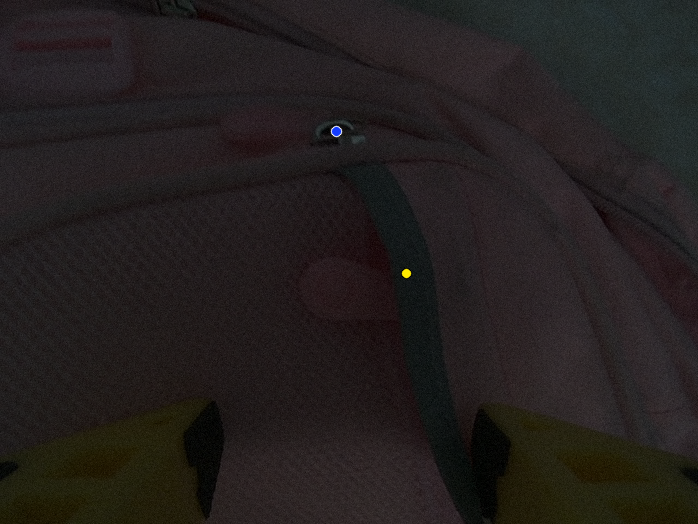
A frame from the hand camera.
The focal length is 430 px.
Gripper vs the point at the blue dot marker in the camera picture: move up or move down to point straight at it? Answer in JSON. {"estimate": "up"}
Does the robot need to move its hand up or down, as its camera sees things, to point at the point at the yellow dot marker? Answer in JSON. {"estimate": "up"}
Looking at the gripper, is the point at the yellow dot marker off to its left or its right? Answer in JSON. {"estimate": "right"}
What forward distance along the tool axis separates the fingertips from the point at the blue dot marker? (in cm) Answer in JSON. {"estimate_cm": 4.4}
